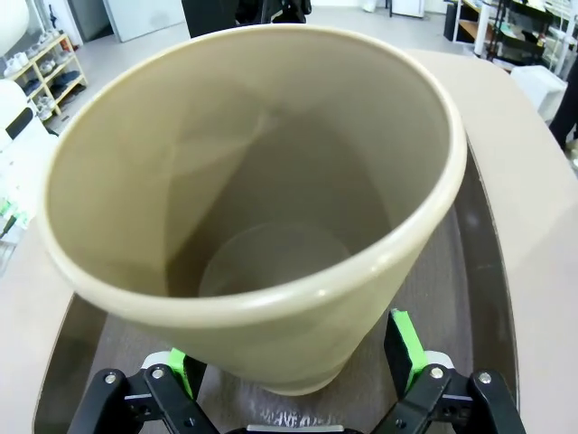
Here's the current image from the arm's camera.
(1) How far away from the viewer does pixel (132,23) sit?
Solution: From the lens, pixel (132,23) is about 309.0 centimeters away.
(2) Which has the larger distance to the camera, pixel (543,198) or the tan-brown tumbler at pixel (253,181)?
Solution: Comparing how far pixel (543,198) and the tan-brown tumbler at pixel (253,181) are from the camera, the farther is pixel (543,198).
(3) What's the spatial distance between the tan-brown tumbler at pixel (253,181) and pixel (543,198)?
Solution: A straight line from the tan-brown tumbler at pixel (253,181) to pixel (543,198) would be 25.9 centimeters long.
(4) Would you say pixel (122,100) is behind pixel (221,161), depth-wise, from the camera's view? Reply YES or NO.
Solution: NO.
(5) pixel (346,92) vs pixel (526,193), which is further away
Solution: Of pixel (346,92) and pixel (526,193), the one sitting further away is pixel (526,193).
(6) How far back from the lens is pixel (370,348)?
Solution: Pixel (370,348) sits 17.9 centimeters from the camera.
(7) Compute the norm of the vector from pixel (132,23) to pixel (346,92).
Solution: Pixel (132,23) and pixel (346,92) are 427.0 centimeters apart.
